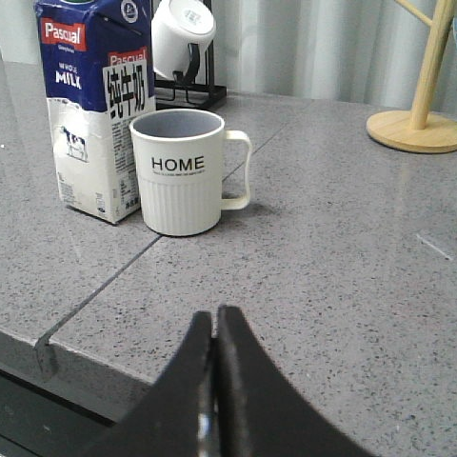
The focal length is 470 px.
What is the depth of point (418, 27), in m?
0.680
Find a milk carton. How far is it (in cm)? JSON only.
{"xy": [95, 42], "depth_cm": 36.2}
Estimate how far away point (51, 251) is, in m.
0.413
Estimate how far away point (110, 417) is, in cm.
33.6
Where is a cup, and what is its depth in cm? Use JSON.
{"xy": [177, 143], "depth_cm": 37.6}
